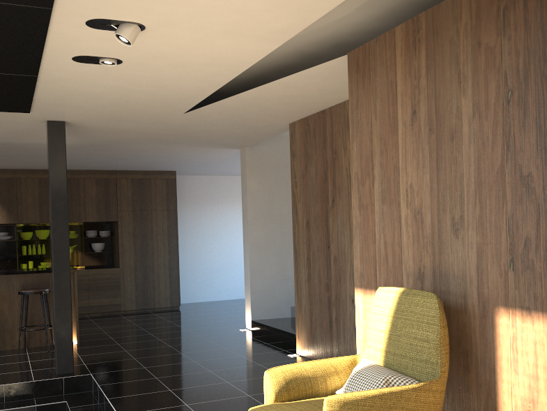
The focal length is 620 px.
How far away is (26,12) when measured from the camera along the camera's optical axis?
3.45 m

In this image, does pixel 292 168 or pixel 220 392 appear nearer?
pixel 220 392

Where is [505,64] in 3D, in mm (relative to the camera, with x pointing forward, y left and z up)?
(3052, -1139, 690)

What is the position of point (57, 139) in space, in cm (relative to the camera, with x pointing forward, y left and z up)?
(664, 229, 69)

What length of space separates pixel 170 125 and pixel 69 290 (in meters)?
2.15

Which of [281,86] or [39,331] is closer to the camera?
[281,86]

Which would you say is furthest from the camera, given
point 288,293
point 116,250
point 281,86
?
point 116,250

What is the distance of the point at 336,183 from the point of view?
6.24 meters

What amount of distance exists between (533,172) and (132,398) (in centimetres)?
402

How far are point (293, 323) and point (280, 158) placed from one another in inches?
96.8

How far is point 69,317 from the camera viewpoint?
6578mm

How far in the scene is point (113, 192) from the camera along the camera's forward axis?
11.6 metres

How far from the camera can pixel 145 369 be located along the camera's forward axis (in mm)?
6634

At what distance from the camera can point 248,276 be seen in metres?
9.10

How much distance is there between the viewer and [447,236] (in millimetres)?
3454

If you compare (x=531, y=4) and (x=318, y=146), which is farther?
(x=318, y=146)

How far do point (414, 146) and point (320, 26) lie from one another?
160cm

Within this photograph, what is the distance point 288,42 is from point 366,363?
9.45 ft

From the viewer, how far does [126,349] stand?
7.83 metres

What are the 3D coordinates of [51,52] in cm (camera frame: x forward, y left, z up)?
(424, 149, 102)

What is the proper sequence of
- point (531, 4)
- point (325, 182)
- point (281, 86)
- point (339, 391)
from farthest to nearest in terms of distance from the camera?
1. point (325, 182)
2. point (281, 86)
3. point (339, 391)
4. point (531, 4)

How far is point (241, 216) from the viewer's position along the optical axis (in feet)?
44.6

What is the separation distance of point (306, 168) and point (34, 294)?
389cm
